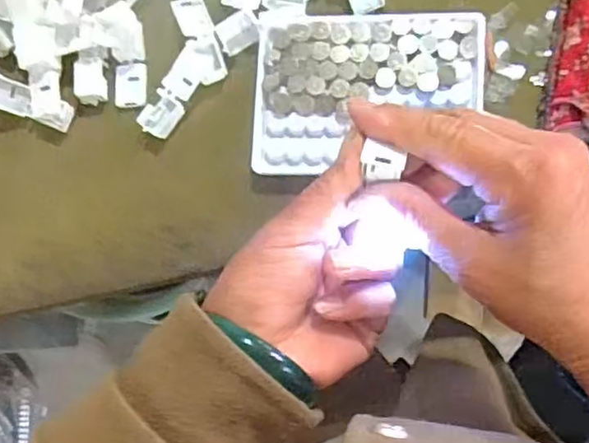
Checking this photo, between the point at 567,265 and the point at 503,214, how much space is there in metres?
0.034

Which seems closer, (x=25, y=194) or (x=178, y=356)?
(x=178, y=356)

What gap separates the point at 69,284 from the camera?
40.7 cm

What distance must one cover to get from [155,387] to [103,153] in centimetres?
19.9

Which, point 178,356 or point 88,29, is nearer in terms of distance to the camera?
point 178,356

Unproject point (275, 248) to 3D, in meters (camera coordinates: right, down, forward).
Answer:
(-0.008, 0.012, 0.271)

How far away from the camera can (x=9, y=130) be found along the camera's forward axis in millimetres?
422

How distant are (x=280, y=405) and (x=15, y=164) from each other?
0.858 feet

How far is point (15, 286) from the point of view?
1.345ft

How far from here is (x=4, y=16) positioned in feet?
1.348

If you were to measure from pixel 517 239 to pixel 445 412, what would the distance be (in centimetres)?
16.3

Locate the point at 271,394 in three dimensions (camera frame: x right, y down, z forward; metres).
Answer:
(-0.010, 0.072, 0.259)

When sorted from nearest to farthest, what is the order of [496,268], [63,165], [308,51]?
[496,268], [308,51], [63,165]

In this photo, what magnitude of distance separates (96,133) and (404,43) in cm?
19.8

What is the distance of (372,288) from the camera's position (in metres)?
0.287

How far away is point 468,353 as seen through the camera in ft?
1.399

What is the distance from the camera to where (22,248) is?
413mm

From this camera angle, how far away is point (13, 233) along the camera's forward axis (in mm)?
416

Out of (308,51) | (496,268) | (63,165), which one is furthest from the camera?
(63,165)

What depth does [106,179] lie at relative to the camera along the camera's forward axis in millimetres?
410

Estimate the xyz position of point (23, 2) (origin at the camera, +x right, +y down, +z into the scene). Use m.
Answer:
(-0.162, -0.129, 0.399)

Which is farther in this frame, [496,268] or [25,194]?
[25,194]

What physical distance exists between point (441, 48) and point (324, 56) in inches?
2.60
